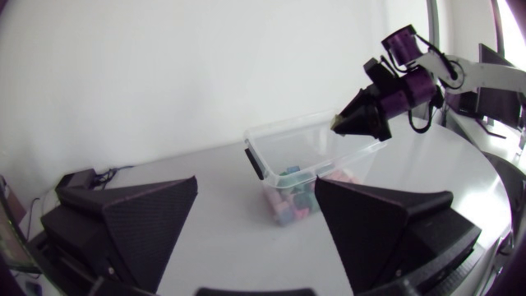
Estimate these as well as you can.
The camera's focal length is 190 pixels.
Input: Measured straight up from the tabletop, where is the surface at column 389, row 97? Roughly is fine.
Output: It's 11 inches up.
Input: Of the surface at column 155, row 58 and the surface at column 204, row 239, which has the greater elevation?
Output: It's the surface at column 155, row 58.
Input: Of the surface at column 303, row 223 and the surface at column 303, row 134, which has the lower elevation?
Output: The surface at column 303, row 223 is lower.
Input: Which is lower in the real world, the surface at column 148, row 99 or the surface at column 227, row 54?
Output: The surface at column 148, row 99 is lower.
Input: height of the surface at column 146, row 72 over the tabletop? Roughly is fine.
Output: Its height is 13 inches.
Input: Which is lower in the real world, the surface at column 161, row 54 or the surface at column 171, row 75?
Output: It's the surface at column 171, row 75.
